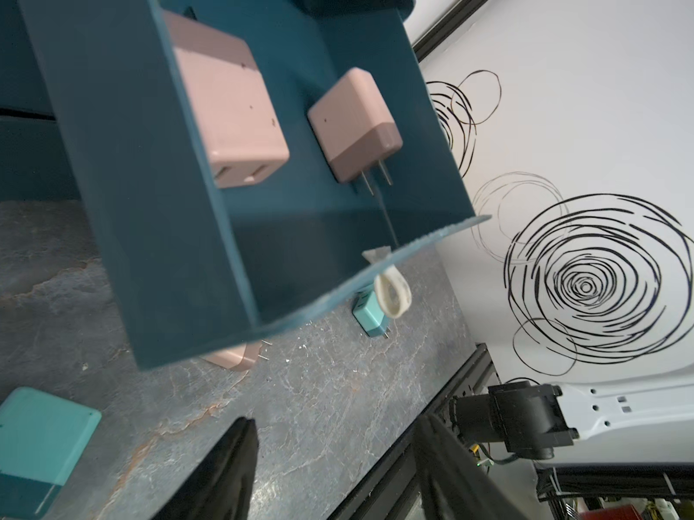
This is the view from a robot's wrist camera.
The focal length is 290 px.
Query: Identify whichever of the point at (431, 433) and the point at (2, 336) lies farther from the camera.
Result: point at (2, 336)
Query: Is the point at (238, 406) more in the foreground than the point at (106, 320)? (Y/N)
Result: N.
Query: Distance of the point at (9, 274) from the lens in meters? Round it. Leave out the unit.
Result: 0.16
Query: Need depth of the point at (479, 40) from the camera. Give it in meters. Round it. Leave out the unit.
Result: 0.73
